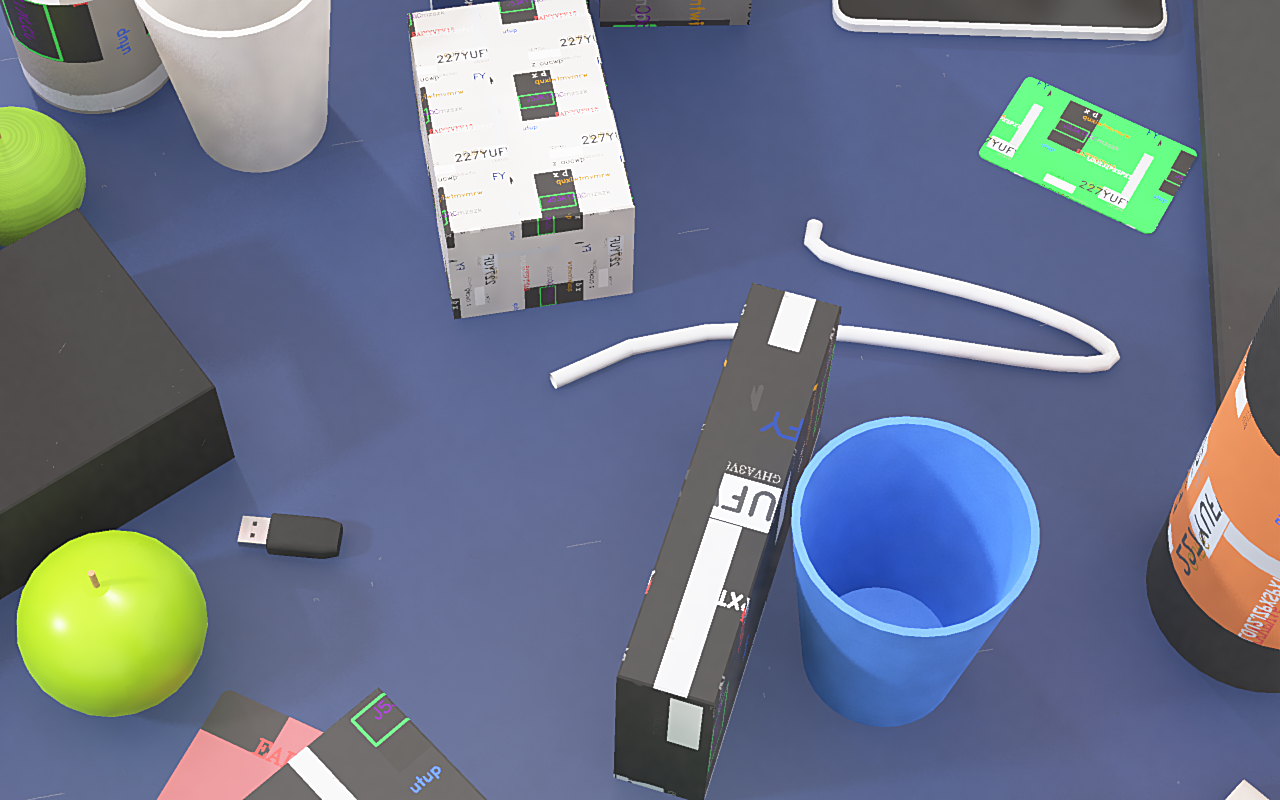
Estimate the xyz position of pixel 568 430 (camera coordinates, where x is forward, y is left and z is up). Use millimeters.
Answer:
(920, 30, -13)

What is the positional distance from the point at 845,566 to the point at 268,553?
9.09 inches

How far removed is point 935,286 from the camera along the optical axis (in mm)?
955

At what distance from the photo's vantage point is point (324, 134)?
0.997 meters

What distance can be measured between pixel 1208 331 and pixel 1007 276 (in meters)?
0.089

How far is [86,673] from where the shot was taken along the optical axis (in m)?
0.803

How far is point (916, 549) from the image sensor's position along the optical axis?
2.805ft

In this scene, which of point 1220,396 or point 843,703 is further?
point 1220,396

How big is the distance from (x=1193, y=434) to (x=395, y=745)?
16.79 inches

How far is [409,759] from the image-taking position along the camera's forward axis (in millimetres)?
636

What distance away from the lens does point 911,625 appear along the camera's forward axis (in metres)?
0.873

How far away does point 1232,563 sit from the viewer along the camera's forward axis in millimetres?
803

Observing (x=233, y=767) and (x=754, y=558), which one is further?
(x=233, y=767)

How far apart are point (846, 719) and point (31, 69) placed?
461mm

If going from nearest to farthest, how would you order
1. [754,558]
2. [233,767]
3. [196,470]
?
1. [754,558]
2. [233,767]
3. [196,470]

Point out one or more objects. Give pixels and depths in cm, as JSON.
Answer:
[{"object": "plug", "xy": [292, 535], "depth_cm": 88.0}]

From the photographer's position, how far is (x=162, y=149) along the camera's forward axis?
3.250 feet

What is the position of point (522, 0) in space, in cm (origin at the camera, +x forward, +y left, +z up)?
(95.5, 5.1, 17.4)
